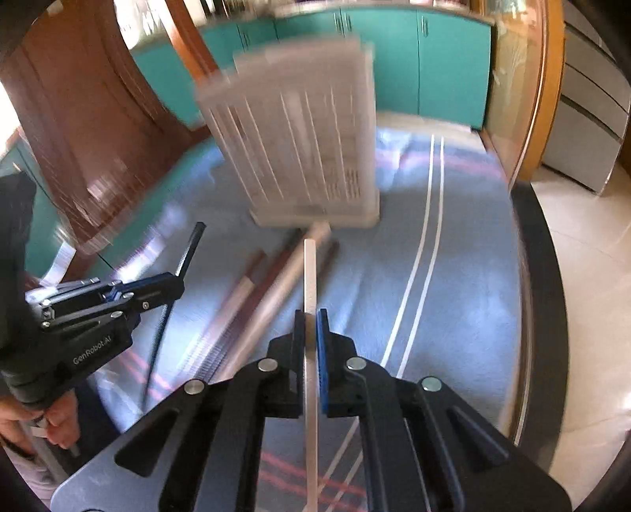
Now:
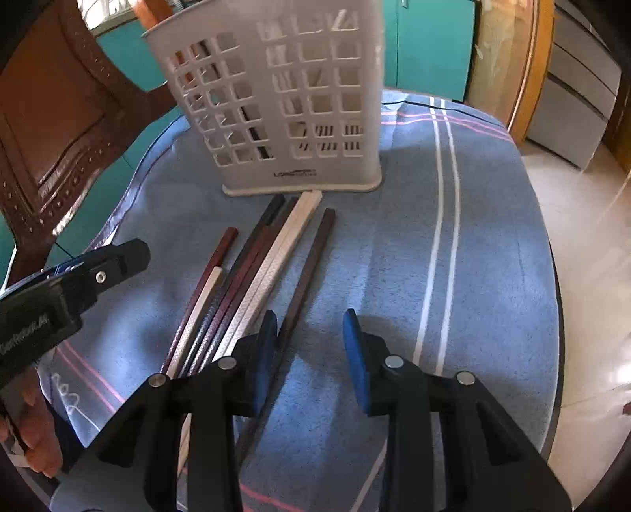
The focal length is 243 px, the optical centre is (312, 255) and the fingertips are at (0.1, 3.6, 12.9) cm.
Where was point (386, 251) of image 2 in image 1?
[375, 275]
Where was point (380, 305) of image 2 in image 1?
[364, 318]
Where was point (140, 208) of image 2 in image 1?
[182, 229]
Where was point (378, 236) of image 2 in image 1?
[370, 263]
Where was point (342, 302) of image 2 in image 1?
[334, 316]
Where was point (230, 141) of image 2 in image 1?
[260, 182]
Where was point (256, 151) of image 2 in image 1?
[280, 191]
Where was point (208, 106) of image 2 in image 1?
[242, 153]
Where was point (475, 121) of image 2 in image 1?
[469, 162]
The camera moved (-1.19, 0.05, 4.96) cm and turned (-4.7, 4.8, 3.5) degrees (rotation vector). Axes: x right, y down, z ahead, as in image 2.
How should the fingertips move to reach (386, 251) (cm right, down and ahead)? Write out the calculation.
Match in image 1: (375, 275)
Lens distortion: small
Without the rotation = (375, 275) rotated by (4.7, -4.8, -3.5) degrees = (354, 252)
Parallax in x = 354 - 386 = -32 px
Pixels from centre = 354 - 312 = 42 px
Depth = (focal length * move right - pixels from centre * move ahead) / parallax = (243 * (-1.19) - 42 * 4.96) / (-32) = (-289.17 - 208.32) / (-32) = -497.49 / (-32) = 15.5 cm
Right of the camera: about 4.9 cm
Down from the camera: about -0.3 cm
Offset = (right, down, depth) - fingertips = (4.9, -0.3, 15.5) - (0.1, 3.6, 12.9) = (4.8, -3.9, 2.6) cm
Between the fingers? no
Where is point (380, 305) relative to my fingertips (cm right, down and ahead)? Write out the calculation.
Match in image 1: (364, 318)
Lens distortion: small
Without the rotation = (364, 318) rotated by (4.7, -4.8, -3.5) degrees = (345, 294)
Parallax in x = 345 - 380 = -35 px
Pixels from centre = 345 - 312 = 33 px
Depth = (focal length * move right - pixels from centre * move ahead) / parallax = (243 * (-1.19) - 33 * 4.96) / (-35) = (-289.17 - 163.68) / (-35) = -452.85 / (-35) = 12.9 cm
Right of the camera: about 3.8 cm
Down from the camera: about 2.7 cm
Offset = (right, down, depth) - fingertips = (3.8, 2.7, 12.9) - (0.1, 3.6, 12.9) = (3.7, -0.9, 0.0) cm
Between the fingers? maybe
